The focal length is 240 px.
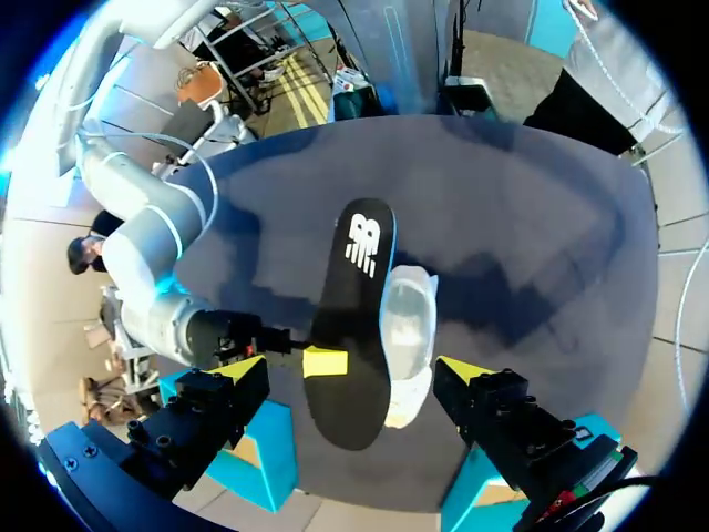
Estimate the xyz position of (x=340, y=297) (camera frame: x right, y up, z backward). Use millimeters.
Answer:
(-11, -24, -215)

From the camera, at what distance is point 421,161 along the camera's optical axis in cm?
39.4

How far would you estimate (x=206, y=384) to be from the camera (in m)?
0.063

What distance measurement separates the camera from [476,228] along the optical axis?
365 millimetres

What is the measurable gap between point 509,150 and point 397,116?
0.791 ft

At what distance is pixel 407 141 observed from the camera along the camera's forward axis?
0.401 metres

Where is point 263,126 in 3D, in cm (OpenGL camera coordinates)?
(-67.8, 109.7, -144.1)

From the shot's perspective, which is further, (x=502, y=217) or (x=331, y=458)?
(x=331, y=458)

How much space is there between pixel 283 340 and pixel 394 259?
0.245 m

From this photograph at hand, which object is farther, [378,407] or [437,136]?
[437,136]

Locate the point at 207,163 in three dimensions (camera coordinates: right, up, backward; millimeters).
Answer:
(-440, 328, -558)

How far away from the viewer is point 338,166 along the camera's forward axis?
439 millimetres

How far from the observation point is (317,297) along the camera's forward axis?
17.46 inches

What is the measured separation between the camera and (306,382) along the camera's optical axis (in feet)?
0.708

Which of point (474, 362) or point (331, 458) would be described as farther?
point (331, 458)

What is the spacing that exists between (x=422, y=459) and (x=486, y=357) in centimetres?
27.0

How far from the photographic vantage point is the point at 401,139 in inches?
15.91

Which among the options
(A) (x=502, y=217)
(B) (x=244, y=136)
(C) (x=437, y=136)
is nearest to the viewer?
(A) (x=502, y=217)

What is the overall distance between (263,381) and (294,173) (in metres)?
0.461

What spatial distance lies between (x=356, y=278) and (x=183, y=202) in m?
0.269

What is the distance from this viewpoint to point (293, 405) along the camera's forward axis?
45.5 cm

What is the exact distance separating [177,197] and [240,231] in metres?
0.251

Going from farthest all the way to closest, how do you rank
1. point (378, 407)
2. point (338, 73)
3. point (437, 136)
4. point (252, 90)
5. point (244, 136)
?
point (252, 90) → point (244, 136) → point (338, 73) → point (437, 136) → point (378, 407)
